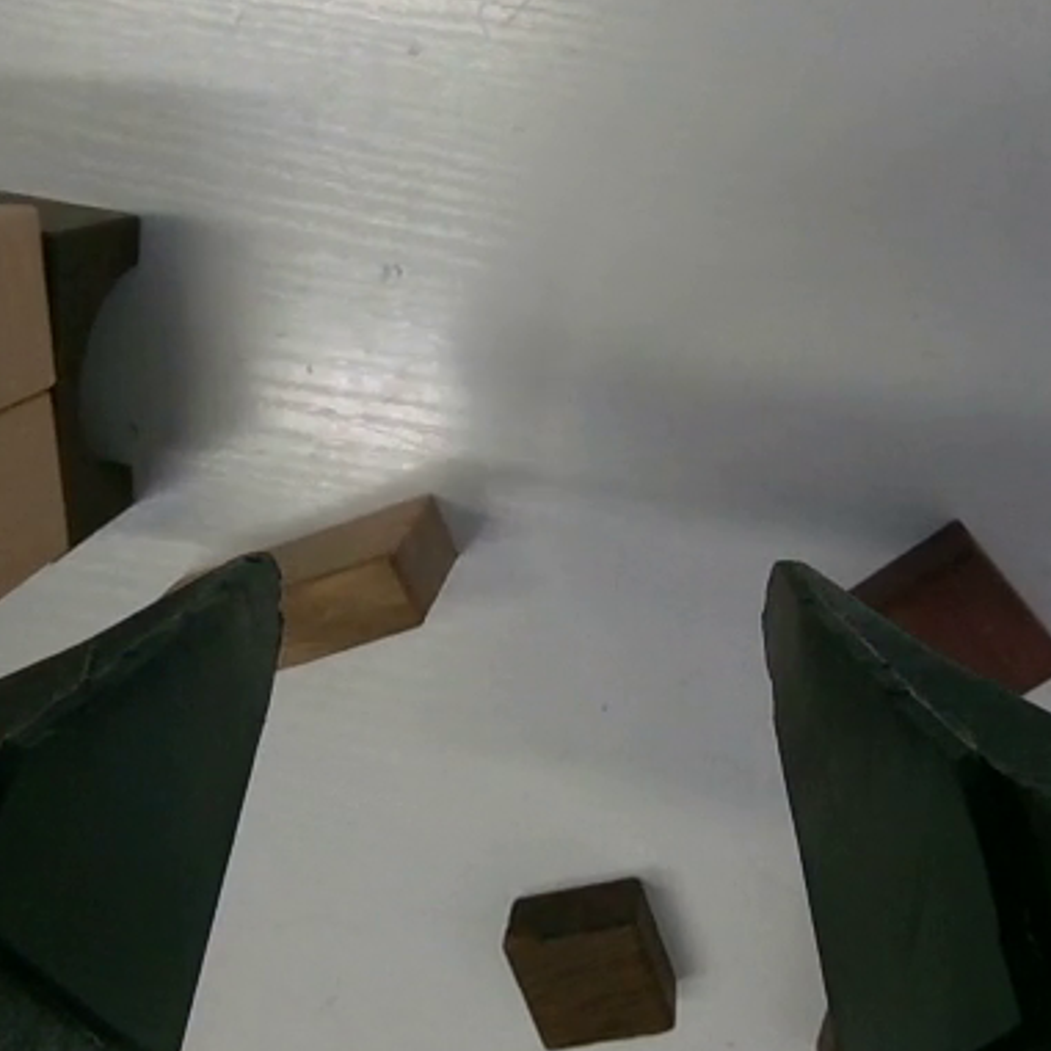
In a 1x2 grid whose cells are indexed by increasing x, which cell contains the reddish-brown block at (942,594), column 1 or column 0?
column 1
If this photo were rotated 180 degrees, would the small dark cube at (586,955) end up to the right or left of the reddish-brown block at (942,594)?
right
